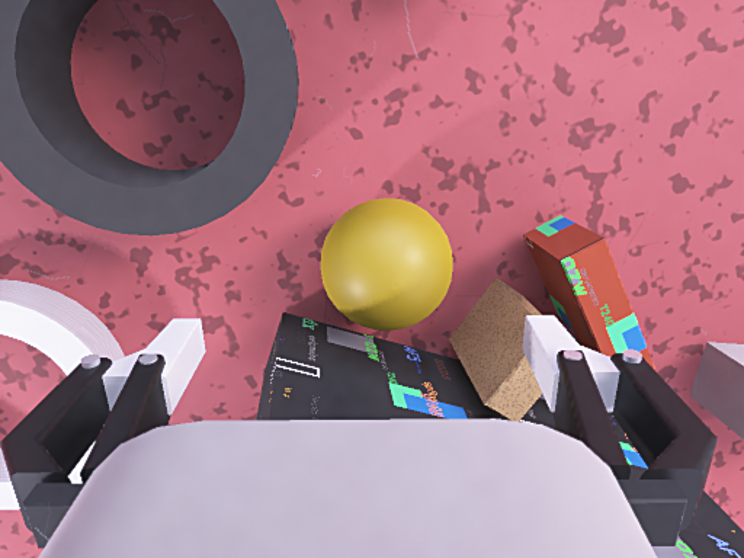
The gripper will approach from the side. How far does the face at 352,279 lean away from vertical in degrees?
54°
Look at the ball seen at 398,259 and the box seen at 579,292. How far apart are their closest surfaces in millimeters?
42 mm
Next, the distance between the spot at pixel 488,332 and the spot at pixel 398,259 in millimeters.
67 mm
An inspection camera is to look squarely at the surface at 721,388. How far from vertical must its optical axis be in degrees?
90°
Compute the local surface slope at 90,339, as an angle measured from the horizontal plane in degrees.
89°
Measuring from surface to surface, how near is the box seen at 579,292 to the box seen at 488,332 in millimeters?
12 mm
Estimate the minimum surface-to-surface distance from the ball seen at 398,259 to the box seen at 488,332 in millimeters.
29 mm
